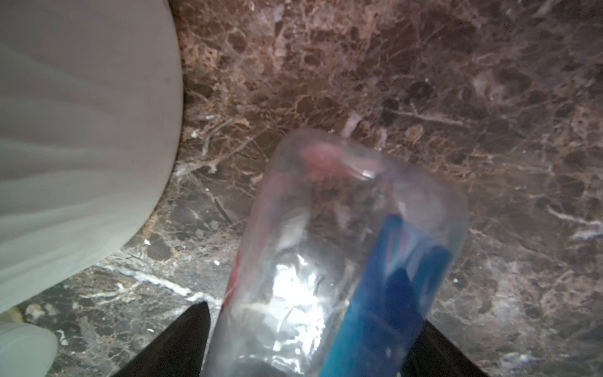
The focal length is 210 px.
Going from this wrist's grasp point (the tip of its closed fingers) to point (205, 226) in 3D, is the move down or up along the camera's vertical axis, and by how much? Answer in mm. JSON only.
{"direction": "up", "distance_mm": 33}

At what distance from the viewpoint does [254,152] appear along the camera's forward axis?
0.117m

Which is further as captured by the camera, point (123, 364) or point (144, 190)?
point (123, 364)

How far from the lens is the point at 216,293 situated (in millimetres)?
132

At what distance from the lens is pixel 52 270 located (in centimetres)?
9.6

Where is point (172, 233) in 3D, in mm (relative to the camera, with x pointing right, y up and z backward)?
(-77, -22, -129)

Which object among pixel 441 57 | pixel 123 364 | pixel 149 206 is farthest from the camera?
pixel 123 364

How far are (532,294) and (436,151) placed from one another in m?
0.088

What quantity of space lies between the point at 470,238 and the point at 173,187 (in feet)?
0.547

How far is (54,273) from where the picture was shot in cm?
9.9

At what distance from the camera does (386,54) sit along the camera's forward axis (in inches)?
4.05

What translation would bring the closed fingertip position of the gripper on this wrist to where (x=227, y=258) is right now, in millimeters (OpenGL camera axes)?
(-42, 15, -33)

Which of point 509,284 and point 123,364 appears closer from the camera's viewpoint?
point 509,284

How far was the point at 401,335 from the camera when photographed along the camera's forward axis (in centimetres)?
7.9

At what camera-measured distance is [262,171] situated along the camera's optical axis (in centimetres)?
11.8

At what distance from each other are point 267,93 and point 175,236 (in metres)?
0.096

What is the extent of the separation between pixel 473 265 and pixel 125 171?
179 millimetres

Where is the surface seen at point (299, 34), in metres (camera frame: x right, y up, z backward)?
(0.000, 0.076, -0.106)

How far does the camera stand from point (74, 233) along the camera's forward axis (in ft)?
0.293

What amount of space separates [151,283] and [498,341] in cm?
20.8

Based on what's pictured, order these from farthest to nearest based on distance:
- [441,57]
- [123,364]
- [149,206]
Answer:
[123,364] > [149,206] > [441,57]

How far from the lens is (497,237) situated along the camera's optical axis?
10.9 centimetres

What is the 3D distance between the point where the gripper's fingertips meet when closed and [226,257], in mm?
56

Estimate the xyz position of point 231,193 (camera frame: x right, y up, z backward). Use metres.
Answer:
(-0.038, 0.001, -0.121)

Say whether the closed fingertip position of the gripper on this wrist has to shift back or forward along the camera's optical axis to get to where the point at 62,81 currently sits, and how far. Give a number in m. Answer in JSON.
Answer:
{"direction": "back", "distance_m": 0.030}

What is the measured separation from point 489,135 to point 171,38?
165mm

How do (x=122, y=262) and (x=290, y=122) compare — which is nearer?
(x=290, y=122)
